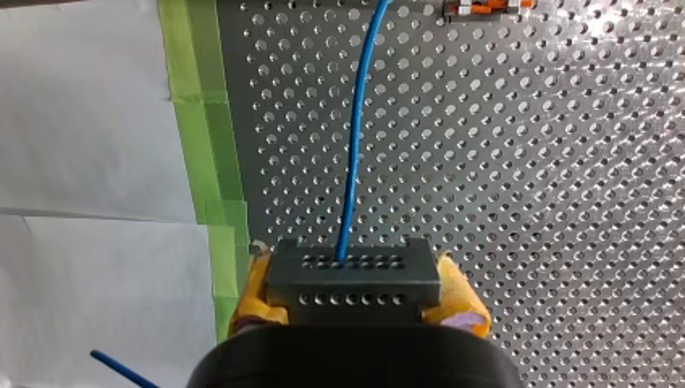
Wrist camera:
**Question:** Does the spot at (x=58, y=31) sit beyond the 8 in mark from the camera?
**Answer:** yes

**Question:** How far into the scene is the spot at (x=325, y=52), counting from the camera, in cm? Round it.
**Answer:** about 41 cm

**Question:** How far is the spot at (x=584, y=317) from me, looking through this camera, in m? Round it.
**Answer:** about 0.48 m

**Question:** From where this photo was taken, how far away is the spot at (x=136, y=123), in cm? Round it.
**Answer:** about 45 cm

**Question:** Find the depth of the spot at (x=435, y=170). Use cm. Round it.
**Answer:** about 44 cm

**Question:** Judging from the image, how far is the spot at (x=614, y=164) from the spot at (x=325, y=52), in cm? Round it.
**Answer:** about 27 cm

